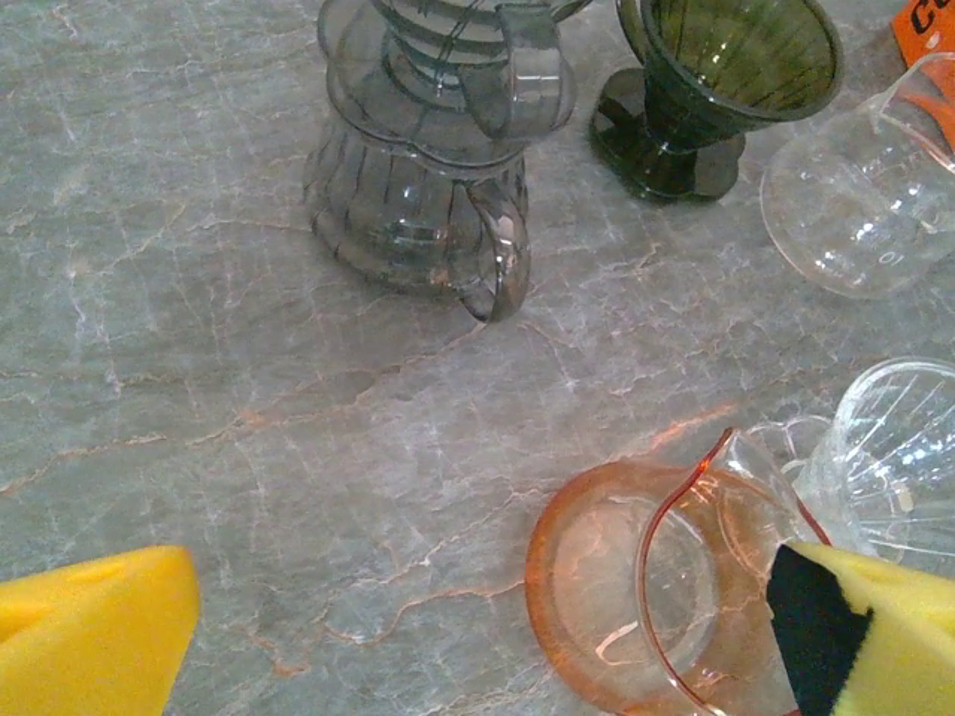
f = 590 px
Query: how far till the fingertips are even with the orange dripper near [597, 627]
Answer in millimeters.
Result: 110
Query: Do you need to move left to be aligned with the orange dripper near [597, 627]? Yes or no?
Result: no
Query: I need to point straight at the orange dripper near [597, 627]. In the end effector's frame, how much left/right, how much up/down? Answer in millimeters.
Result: right by 53 / down by 144
